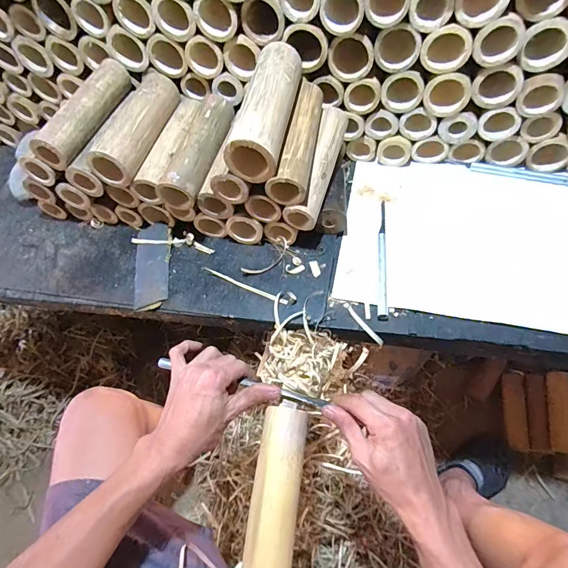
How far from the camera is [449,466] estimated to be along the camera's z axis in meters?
0.806

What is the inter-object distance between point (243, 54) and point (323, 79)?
0.113m

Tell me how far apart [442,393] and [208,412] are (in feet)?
2.490

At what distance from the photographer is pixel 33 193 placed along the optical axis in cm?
54.8

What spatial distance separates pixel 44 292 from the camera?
524 mm

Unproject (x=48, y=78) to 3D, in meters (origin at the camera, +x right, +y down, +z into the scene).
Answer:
(-0.377, -0.328, 0.576)

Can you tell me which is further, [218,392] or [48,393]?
[48,393]

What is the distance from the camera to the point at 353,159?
23.77 inches

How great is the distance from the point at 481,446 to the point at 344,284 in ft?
2.327

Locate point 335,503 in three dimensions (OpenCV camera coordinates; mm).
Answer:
(101, 427, 702)

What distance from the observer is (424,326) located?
43.5 cm

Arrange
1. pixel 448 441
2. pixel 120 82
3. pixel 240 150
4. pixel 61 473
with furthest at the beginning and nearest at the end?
pixel 448 441, pixel 120 82, pixel 61 473, pixel 240 150

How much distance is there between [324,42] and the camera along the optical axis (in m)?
0.453

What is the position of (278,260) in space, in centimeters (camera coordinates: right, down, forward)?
(-0.8, -3.2, 49.5)

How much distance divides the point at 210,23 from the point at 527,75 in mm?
402

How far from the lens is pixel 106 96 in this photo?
508 mm

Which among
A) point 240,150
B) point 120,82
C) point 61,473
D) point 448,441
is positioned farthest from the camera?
point 448,441

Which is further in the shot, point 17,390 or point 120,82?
point 17,390

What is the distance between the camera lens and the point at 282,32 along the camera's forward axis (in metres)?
0.450

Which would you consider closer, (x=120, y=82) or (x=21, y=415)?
(x=120, y=82)

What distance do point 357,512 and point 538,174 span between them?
2.249 feet

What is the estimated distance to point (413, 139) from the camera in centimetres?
55.1

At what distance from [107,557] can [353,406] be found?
0.889 ft
